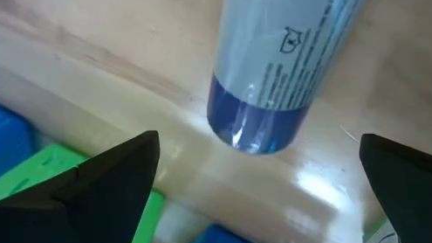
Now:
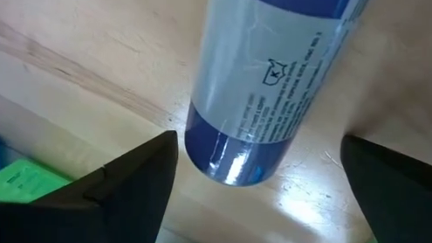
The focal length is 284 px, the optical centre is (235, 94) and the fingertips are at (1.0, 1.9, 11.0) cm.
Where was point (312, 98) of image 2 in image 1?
[326, 66]
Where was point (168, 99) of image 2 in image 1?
[189, 79]
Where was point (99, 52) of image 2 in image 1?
[124, 36]
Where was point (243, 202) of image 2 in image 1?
[261, 178]
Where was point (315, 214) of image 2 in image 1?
[331, 188]
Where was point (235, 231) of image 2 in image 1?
[253, 209]
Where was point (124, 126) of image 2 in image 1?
[147, 108]
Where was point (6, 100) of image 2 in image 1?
[38, 87]
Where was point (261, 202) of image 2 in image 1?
[278, 178]
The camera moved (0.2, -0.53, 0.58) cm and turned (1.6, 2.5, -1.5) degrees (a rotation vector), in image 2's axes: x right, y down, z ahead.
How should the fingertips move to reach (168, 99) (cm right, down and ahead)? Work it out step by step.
In image 1: (189, 79)
Lens distortion: small
With the camera's turn undone = (189, 79) rotated by (-1.6, -2.5, 1.5) degrees = (177, 85)
Disparity in y = 85 - 99 = -14 px
Pixels from centre = 85 - 94 = -9 px
Depth = (focal length * move down - pixels from centre * move ahead) / disparity = (284 * (-0.53) - (-9) * 0.58) / (-14) = (-150.52 - (-5.22)) / (-14) = -145.3 / (-14) = 10.4 cm
Right of the camera = (x - centre x) * depth / focal length = (168 - 235) * 10.4 / 284 = -2.5 cm
Down from the camera = (y - centre y) * depth / focal length = (99 - 94) * 10.4 / 284 = 0.2 cm
Offset = (right, down, depth) - fingertips = (-2.5, 0.2, 10.4) - (1.0, 1.9, 11.0) = (-3.5, -1.7, -0.6) cm
If I closed now, would that point be between the fingertips? no
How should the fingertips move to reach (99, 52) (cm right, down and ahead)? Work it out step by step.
In image 1: (124, 36)
Lens distortion: small
With the camera's turn undone = (124, 36) rotated by (-1.6, -2.5, 1.5) degrees = (112, 40)
Disparity in x = 112 - 99 = 13 px
Pixels from centre = 112 - 235 = -123 px
Depth = (focal length * move right - pixels from centre * move ahead) / disparity = (284 * 0.2 - (-123) * 0.58) / 13 = (56.8 - (-71.34)) / 13 = 128.14 / 13 = 9.9 cm
Right of the camera = (x - centre x) * depth / focal length = (99 - 235) * 9.9 / 284 = -4.7 cm
Down from the camera = (y - centre y) * depth / focal length = (52 - 94) * 9.9 / 284 = -1.5 cm
Offset = (right, down, depth) - fingertips = (-4.7, -1.5, 9.9) - (1.0, 1.9, 11.0) = (-5.7, -3.4, -1.1) cm
If I closed now, would that point be between the fingertips? no
